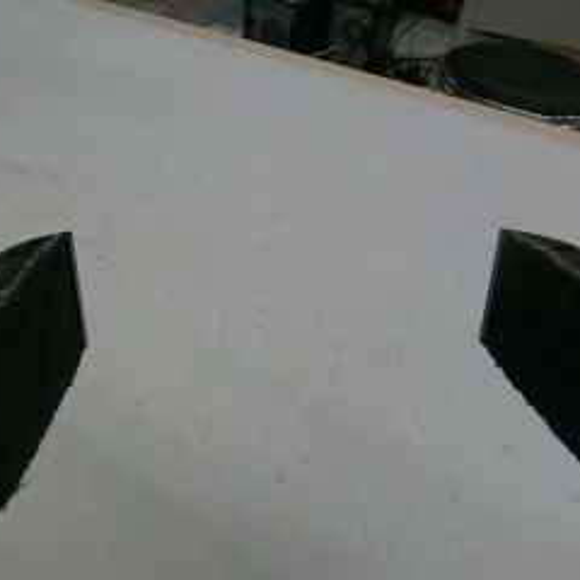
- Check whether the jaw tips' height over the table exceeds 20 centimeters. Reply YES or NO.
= NO
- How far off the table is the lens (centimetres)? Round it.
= 17
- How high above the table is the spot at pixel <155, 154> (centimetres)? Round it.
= 0
